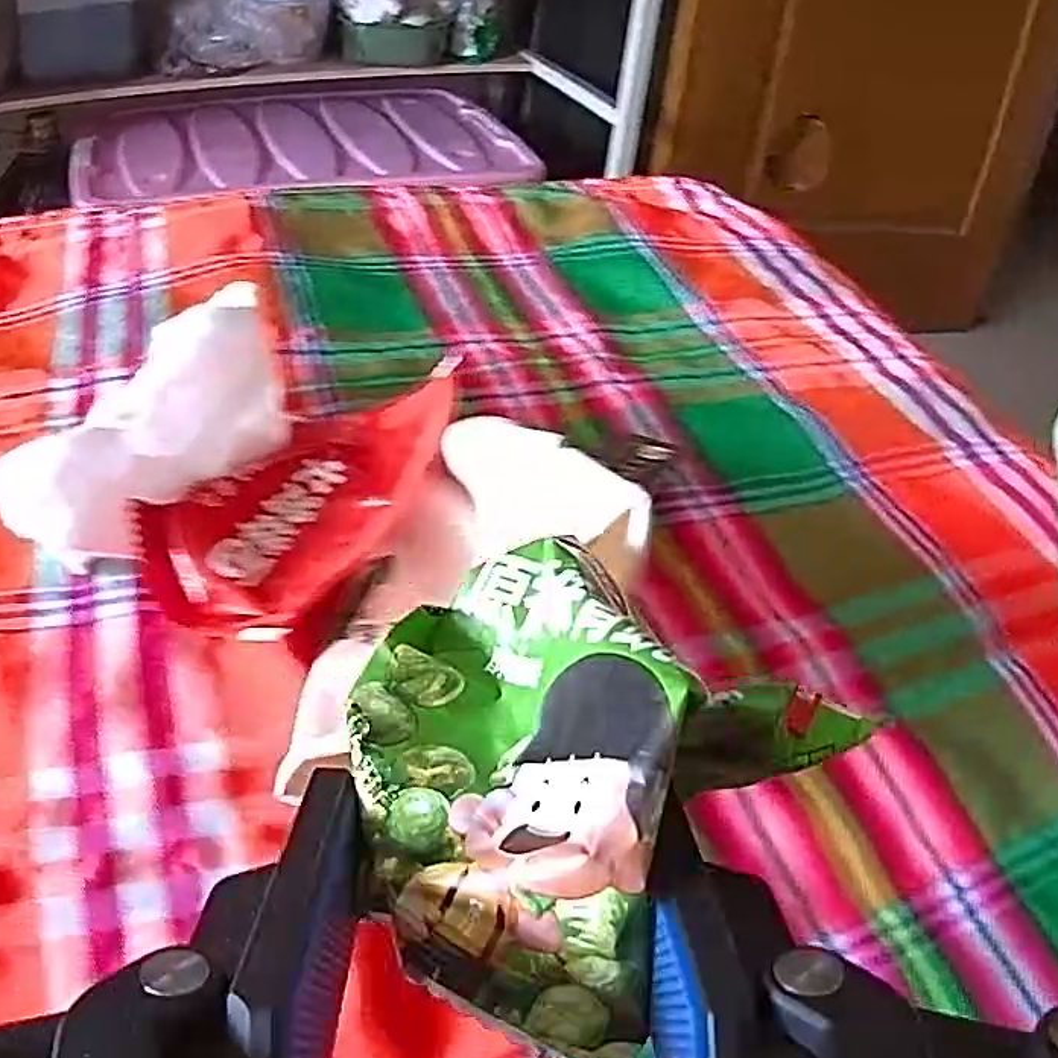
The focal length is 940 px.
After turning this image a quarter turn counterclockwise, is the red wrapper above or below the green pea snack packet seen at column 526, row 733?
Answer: below
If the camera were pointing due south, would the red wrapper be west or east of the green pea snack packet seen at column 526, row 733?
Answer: east
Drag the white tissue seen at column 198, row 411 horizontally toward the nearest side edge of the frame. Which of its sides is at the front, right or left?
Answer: left
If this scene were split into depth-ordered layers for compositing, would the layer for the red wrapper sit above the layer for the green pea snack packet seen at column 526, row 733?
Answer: no
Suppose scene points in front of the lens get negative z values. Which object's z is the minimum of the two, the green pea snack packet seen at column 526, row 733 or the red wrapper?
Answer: the red wrapper
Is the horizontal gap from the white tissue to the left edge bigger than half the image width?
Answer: no
